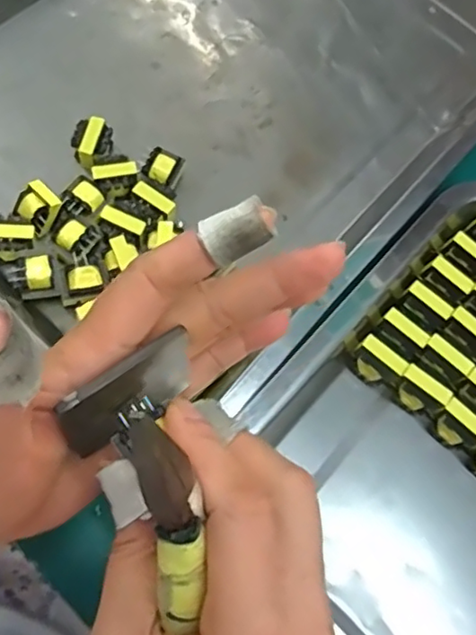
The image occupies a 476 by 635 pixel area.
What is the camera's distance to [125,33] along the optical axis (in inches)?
14.48

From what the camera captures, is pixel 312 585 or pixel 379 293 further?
pixel 379 293

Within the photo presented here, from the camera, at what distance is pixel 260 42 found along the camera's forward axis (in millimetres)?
381

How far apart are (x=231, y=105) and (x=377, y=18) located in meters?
0.129

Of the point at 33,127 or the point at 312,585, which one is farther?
the point at 33,127

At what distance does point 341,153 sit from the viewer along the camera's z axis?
36.3 centimetres

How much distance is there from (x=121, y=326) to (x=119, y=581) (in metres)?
0.078

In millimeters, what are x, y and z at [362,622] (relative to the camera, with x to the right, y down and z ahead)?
(56, 137, 287)

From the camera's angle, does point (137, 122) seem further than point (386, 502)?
Yes

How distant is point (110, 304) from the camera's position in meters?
0.188

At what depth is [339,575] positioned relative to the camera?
11.45 inches

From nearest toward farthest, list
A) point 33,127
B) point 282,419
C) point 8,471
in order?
point 8,471, point 282,419, point 33,127

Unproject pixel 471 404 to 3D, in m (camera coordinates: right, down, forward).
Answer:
(0.114, 0.041, 0.301)

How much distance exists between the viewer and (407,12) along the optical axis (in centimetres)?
40.3

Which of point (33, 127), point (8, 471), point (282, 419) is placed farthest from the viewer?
point (33, 127)

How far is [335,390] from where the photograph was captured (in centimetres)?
31.7

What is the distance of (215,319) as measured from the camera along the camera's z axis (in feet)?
0.676

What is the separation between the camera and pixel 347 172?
35.9 centimetres

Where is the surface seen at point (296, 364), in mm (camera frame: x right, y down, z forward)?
(29, 22, 300)

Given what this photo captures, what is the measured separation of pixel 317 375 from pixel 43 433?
0.154 metres

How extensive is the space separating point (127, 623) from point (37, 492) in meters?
0.053

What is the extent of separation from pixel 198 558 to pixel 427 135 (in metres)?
0.299

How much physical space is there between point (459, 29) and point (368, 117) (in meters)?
0.105
